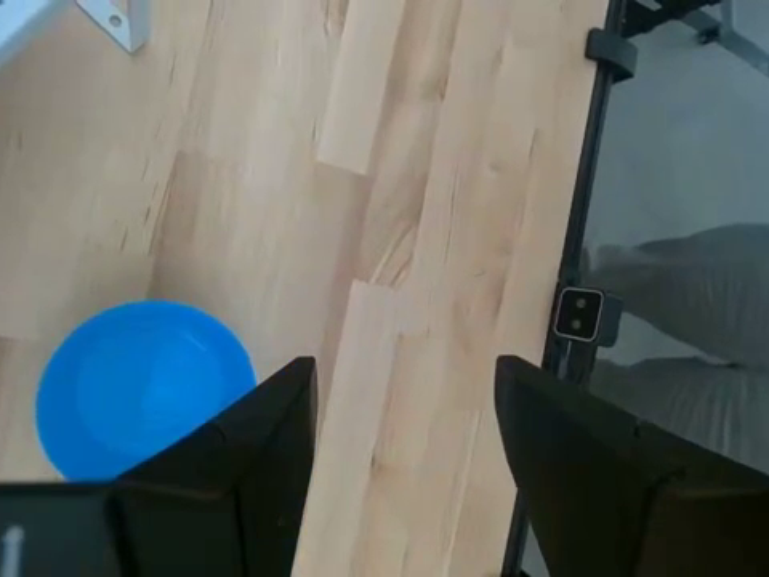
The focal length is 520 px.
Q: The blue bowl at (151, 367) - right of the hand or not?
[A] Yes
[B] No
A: B
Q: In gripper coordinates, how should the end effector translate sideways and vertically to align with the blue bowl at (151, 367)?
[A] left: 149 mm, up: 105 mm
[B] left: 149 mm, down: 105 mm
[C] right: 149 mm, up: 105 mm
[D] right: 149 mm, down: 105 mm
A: B
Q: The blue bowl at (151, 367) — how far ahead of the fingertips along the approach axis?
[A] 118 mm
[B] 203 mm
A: B
